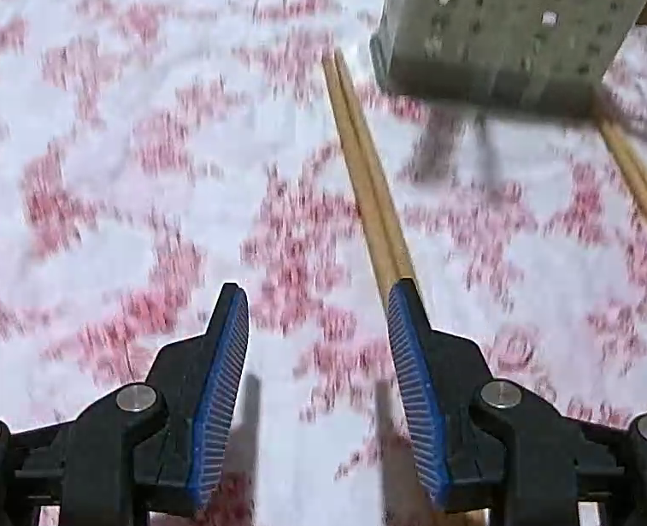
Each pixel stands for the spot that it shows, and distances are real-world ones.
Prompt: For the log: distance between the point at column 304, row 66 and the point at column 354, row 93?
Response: 0.032 meters.

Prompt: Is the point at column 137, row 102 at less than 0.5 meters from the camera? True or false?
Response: True.

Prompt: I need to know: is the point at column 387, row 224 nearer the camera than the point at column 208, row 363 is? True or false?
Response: False.

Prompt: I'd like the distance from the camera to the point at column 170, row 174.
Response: 0.204 meters.

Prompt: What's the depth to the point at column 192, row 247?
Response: 0.186 meters.

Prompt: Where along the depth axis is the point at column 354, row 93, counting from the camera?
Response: 0.250 meters.

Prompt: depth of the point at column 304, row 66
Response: 0.259 meters.

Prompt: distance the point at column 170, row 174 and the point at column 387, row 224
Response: 0.088 meters.

